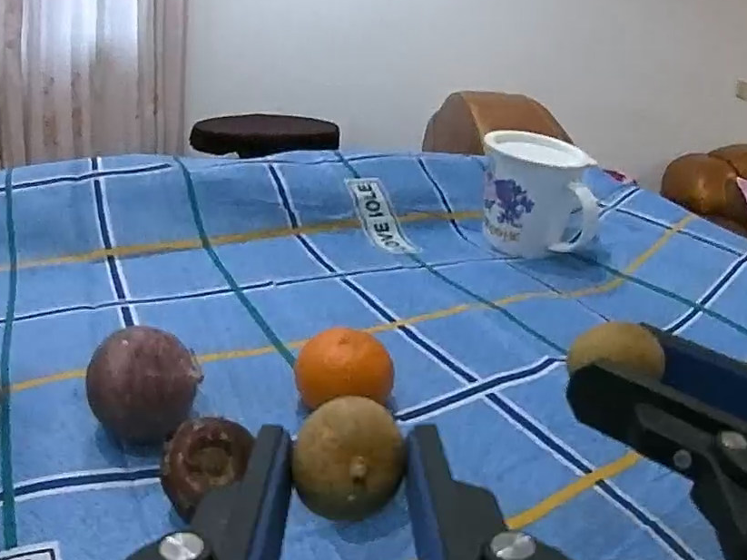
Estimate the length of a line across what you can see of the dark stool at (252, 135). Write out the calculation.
Real size: about 58.7 cm
Opposite edges: (191, 135), (339, 135)
Apparent size = 339 - 191 = 148 px
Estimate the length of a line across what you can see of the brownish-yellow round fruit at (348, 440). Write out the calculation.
Real size: about 2.6 cm
Opposite edges: (348, 397), (348, 519)
Apparent size = 519 - 397 = 122 px
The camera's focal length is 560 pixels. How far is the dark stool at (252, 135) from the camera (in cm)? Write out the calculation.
Depth = focal length * real size / apparent size = 560 * 58.7 / 148 = 222.1 cm
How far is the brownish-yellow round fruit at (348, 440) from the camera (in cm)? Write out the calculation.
Depth = focal length * real size / apparent size = 560 * 2.6 / 122 = 11.9 cm
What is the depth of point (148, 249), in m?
0.411
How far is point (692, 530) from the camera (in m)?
0.190
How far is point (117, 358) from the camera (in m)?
0.212
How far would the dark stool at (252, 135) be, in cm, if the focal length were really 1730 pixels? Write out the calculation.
Depth = focal length * real size / apparent size = 1730 * 58.7 / 148 = 686.2 cm
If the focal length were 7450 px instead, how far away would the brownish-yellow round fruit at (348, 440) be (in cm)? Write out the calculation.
Depth = focal length * real size / apparent size = 7450 * 2.6 / 122 = 158.8 cm
